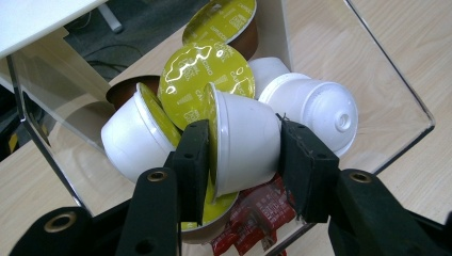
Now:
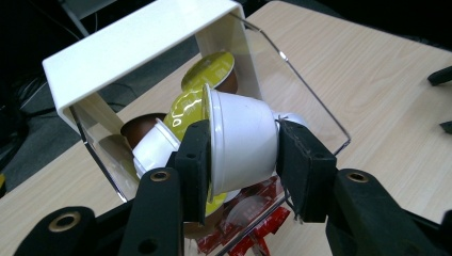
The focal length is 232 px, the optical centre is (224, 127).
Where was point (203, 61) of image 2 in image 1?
[211, 6]
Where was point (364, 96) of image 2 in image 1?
[405, 63]
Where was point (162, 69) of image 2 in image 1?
[171, 30]
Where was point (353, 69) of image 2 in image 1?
[395, 30]
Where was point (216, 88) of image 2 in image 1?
[231, 43]
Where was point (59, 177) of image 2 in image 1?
[57, 144]
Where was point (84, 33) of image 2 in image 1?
out of view
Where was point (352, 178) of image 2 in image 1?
on the gripper
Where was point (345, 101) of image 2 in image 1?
[382, 69]
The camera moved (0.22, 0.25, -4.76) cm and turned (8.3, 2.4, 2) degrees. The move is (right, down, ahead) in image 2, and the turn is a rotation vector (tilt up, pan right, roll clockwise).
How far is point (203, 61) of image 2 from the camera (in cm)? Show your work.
In image 1: (211, 6)
Lens distortion: small
With the camera's turn undone = (211, 6) rotated by (-8.3, -2.4, -2) degrees = (199, 46)
Shift in y = 46 - 61 = -15 px
Pixels from centre = 46 - 127 = -81 px
Depth = (focal length · move down - pixels from centre · move ahead) / shift = (232 · 0.25 - (-81) · (-4.76)) / (-15) = (58 - 385.56) / (-15) = -327.56 / (-15) = 21.8 cm
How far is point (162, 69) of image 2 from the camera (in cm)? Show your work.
In image 1: (171, 30)
Lens distortion: small
With the camera's turn undone = (171, 30) rotated by (-8.3, -2.4, -2) degrees = (161, 69)
Shift in x = 161 - 162 = -1 px, too small to triangulate
Estimated depth ≈ 149.4 cm
